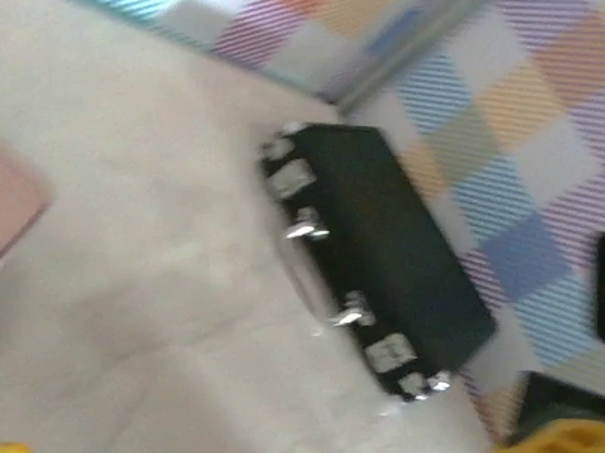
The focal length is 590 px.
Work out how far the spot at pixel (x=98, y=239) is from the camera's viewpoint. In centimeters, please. About 41.8 centimeters.
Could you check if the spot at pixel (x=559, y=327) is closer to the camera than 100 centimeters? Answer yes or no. Yes
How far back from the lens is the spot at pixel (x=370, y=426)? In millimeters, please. Around 523 millimeters.
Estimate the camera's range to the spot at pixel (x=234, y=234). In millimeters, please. That's 533 millimeters.
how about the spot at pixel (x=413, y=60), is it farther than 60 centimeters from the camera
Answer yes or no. Yes
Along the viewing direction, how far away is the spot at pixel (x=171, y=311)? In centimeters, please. That's 43.1 centimeters.
